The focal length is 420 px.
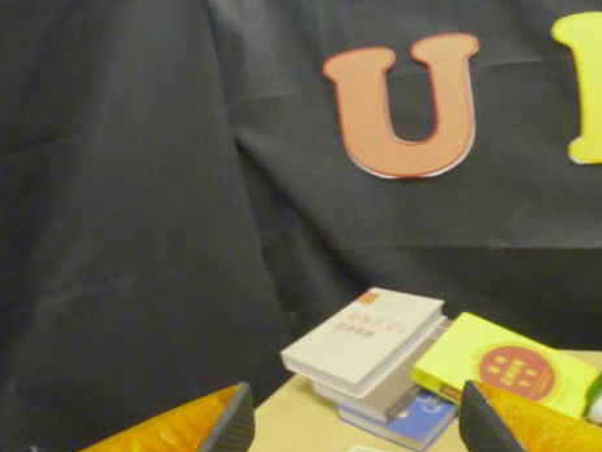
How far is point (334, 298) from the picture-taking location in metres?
1.066

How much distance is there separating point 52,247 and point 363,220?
70.4 cm

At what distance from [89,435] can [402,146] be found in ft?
3.620

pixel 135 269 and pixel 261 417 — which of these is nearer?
pixel 261 417

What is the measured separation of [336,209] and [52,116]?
68.8cm

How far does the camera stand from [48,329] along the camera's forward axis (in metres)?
0.801

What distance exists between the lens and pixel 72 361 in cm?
82.9

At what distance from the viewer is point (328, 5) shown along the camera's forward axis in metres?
0.845

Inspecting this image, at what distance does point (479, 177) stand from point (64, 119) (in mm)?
878

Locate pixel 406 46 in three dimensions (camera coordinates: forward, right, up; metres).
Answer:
(0.775, 0.207, 0.425)

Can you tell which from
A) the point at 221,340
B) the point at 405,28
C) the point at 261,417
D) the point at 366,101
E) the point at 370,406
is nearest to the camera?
the point at 370,406

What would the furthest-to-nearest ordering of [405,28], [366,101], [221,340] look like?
[221,340] > [366,101] > [405,28]

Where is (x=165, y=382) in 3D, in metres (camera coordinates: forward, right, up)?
(0.950, -0.352, -0.445)

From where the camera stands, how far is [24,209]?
29.50 inches

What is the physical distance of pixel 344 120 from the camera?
35.60 inches

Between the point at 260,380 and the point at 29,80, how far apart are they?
1.032 meters

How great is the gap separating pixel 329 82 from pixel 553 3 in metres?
0.534

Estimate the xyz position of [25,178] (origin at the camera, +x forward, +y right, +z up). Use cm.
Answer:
(74.1, -58.9, 10.2)

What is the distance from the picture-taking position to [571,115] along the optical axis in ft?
2.067

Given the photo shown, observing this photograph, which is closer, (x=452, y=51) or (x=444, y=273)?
(x=452, y=51)

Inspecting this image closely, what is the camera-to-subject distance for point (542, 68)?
0.631 m

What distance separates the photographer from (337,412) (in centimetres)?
66.0

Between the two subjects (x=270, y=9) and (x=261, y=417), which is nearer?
(x=261, y=417)
